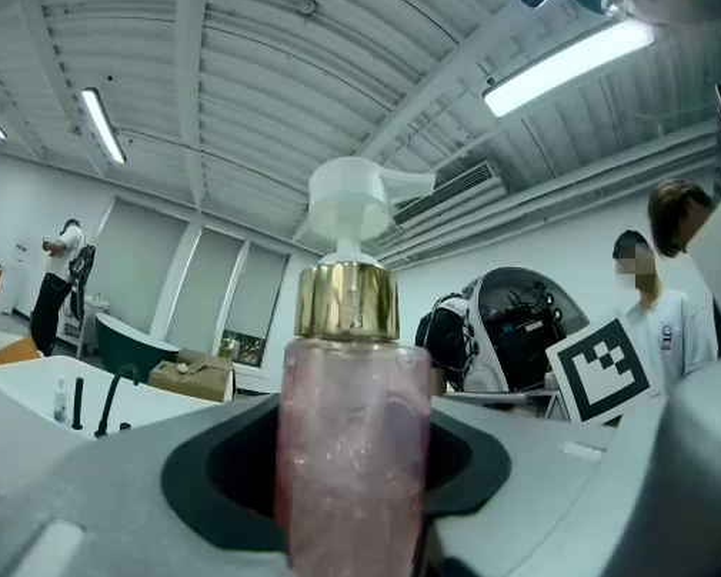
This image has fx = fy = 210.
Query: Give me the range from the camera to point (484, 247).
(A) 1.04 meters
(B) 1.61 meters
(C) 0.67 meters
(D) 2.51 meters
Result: (D)
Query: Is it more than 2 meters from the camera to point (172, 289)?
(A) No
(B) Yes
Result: (B)
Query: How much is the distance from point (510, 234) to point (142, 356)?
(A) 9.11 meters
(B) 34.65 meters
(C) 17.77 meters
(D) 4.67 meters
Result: (D)
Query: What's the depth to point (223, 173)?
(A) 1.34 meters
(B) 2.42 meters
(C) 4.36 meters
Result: (B)
